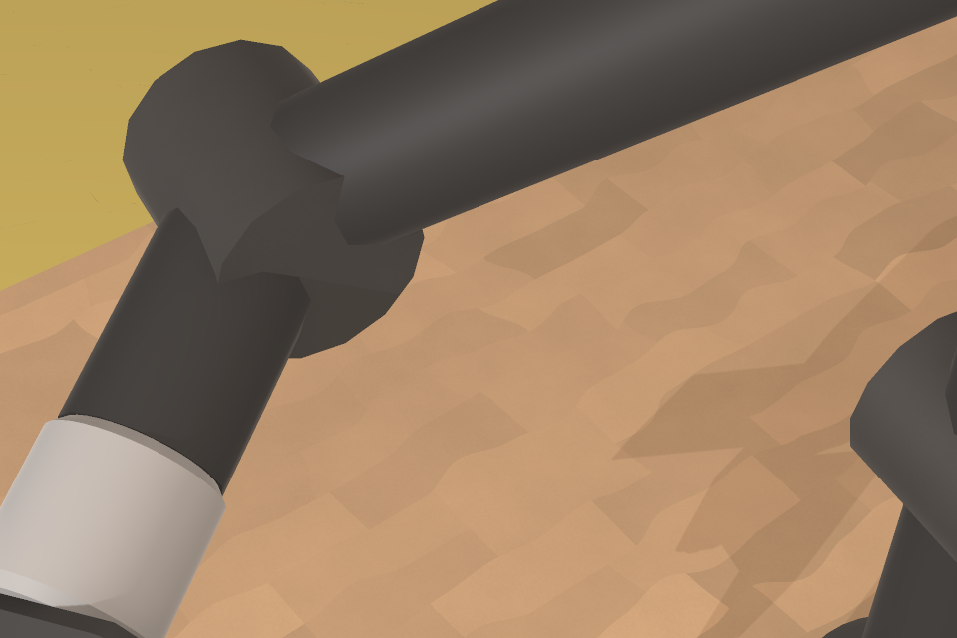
farther from lens, point 882,587 or point 266,355 ... point 882,587
lens-to-point 276,283 distance ... 15.9 inches
point 575,253 depth ... 27.5 inches
sensor-to-point 855,422 distance ... 17.6 inches
farther from viewpoint point 906,605 vs point 706,188 ... point 706,188
